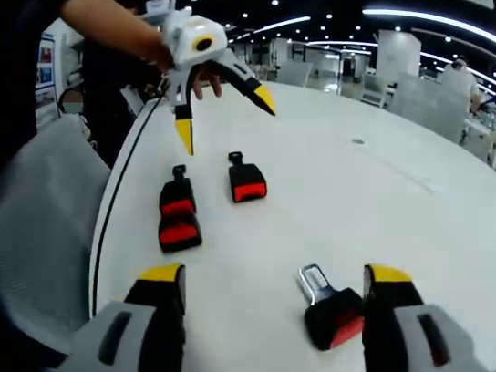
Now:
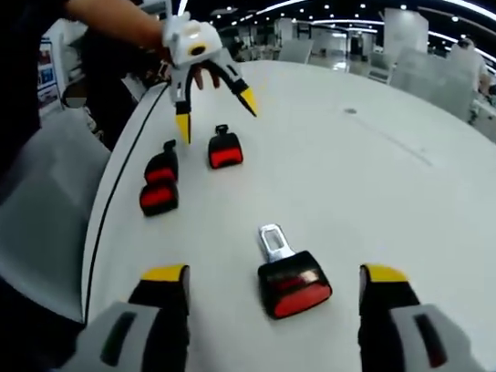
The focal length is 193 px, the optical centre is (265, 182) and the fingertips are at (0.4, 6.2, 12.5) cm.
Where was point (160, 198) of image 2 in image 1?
[183, 235]
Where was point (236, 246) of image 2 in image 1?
[276, 288]
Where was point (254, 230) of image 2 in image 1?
[293, 271]
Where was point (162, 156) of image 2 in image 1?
[175, 184]
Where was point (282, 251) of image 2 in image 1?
[324, 290]
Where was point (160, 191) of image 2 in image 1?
[181, 227]
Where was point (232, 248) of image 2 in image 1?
[272, 290]
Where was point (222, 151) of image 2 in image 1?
[245, 185]
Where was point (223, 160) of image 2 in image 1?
[247, 194]
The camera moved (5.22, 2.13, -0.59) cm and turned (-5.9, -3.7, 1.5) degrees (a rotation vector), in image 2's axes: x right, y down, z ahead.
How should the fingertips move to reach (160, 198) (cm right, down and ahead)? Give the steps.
Match in image 1: (183, 235)
Lens distortion: too large to triangulate
Depth ≈ 21.0 cm
Right of the camera ≈ -12.8 cm
Down from the camera ≈ 1.9 cm
From the fingertips = (right, down, depth) - fingertips = (-12.8, 1.9, 21.0) - (0.4, 6.2, 12.5) = (-13.2, -4.3, 8.5) cm
If I closed now, would that point be between the fingertips? no
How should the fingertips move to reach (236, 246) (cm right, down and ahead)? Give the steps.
Match in image 1: (276, 288)
Lens distortion: large, but it mostly cancels out here
Without the rotation = (276, 288) rotated by (5.9, 3.7, -1.5) degrees = (290, 264)
Parallax in x = 290 - 236 = 54 px
Pixels from centre = 290 - 265 = 25 px
Depth = (focal length · move right - pixels from centre · move ahead) / parallax = (193 · 5.22 - 25 · (-0.59)) / 54 = (1007.46 - (-14.75)) / 54 = 1022.21 / 54 = 18.9 cm
Right of the camera ≈ -3.0 cm
Down from the camera ≈ 6.6 cm
From the fingertips = (right, down, depth) - fingertips = (-3.0, 6.6, 18.9) - (0.4, 6.2, 12.5) = (-3.4, 0.4, 6.4) cm
If I closed now, would that point be between the fingertips? no
